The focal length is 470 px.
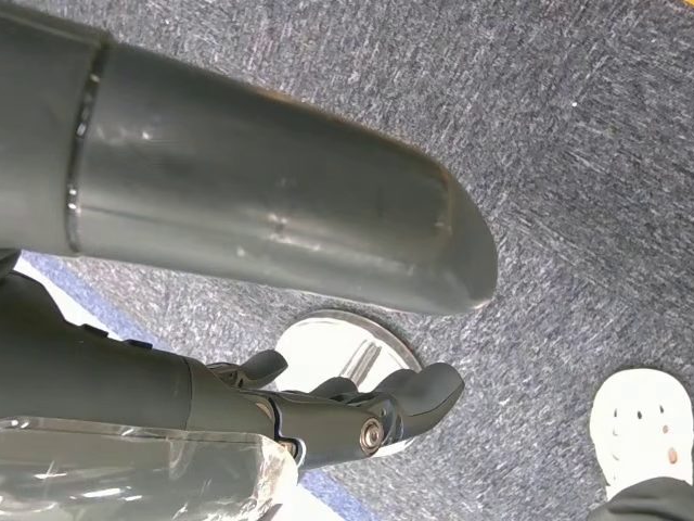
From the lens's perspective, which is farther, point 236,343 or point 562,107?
point 236,343

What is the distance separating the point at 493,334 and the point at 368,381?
25.0 centimetres

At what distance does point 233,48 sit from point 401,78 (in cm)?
27.9

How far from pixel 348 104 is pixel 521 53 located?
0.240 meters

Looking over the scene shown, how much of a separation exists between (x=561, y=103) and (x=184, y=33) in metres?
0.580

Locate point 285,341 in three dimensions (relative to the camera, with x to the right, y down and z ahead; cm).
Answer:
(-11.9, 15.7, 90.1)

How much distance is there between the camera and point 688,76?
505 mm

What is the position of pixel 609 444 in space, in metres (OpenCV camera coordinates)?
(0.368, 0.258, 0.657)

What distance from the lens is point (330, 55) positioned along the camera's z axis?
26.18 inches

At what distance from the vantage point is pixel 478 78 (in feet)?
1.950

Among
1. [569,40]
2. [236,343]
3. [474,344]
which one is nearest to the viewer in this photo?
[569,40]

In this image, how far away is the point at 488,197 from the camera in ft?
2.135

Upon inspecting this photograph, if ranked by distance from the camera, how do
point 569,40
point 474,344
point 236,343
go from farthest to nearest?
1. point 236,343
2. point 474,344
3. point 569,40

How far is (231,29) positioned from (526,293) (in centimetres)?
59.4

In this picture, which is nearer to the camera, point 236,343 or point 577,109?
point 577,109

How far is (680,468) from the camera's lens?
61.2cm

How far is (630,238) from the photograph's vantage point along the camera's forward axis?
1.938 ft

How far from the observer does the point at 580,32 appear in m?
0.528

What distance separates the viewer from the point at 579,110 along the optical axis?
560 mm

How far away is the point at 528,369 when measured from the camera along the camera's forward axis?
0.731 meters

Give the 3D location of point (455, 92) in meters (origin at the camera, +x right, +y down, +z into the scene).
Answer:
(0.141, -0.218, 0.612)

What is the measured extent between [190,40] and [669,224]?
73.6 centimetres

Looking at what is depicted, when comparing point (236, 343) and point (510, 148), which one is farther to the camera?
point (236, 343)
